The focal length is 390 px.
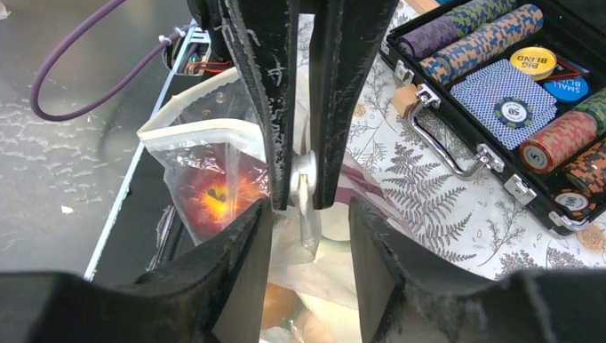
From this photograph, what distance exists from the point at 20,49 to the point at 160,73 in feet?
0.706

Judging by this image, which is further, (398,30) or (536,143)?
(398,30)

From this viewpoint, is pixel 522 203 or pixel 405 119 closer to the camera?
pixel 522 203

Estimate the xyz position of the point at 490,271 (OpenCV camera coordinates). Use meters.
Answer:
(0.180, 0.096, 0.367)

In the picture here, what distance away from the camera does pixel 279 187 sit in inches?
5.10

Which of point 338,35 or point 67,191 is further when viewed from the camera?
point 67,191

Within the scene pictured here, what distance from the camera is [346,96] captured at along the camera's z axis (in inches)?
4.43

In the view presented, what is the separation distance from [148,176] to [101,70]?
7.37 inches

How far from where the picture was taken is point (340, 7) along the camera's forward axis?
0.098 meters

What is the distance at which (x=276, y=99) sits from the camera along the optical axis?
0.366 ft

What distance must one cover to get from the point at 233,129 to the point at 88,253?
0.299 metres

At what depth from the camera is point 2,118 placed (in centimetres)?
48.1

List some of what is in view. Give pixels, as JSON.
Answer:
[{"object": "bag", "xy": [189, 155]}]

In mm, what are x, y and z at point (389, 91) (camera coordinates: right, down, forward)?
(108, -100, 472)

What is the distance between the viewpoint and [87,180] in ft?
1.418

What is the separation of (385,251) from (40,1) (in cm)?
70.6

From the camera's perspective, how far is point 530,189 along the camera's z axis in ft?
1.190

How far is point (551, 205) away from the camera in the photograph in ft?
1.159
